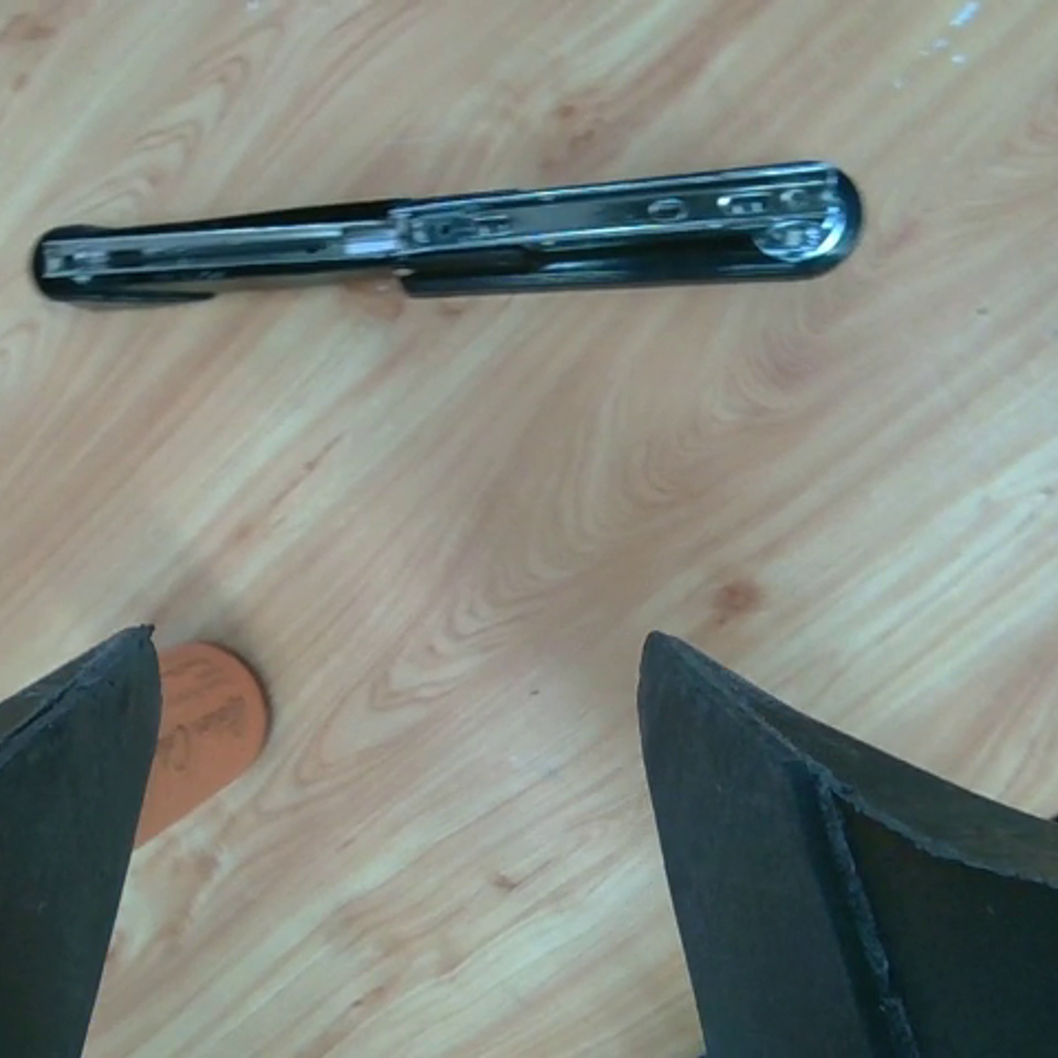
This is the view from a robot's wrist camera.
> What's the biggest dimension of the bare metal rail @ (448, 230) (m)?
About 0.285 meters.
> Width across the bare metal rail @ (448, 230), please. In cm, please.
3.4 centimeters wide.
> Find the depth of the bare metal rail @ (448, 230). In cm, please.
That's 31.3 centimeters.
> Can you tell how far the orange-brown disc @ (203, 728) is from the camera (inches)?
Roughly 12.2 inches from the viewpoint.
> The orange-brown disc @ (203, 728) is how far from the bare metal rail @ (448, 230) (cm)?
My estimate is 18.1 centimeters.
